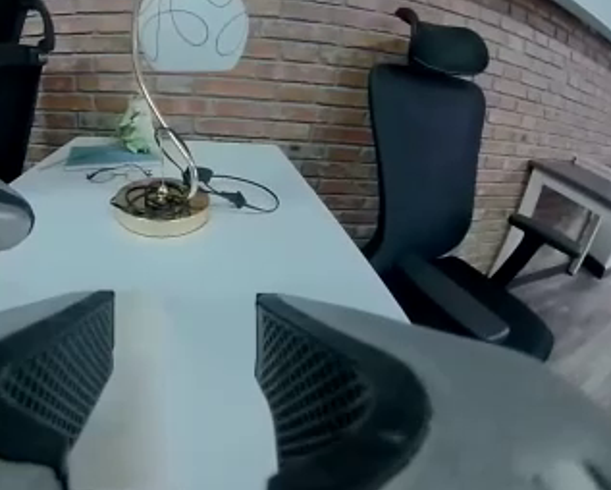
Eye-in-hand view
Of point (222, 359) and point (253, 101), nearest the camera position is point (222, 359).
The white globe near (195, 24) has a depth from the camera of twenty-one centimetres.
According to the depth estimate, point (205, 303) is thirty centimetres from the camera.
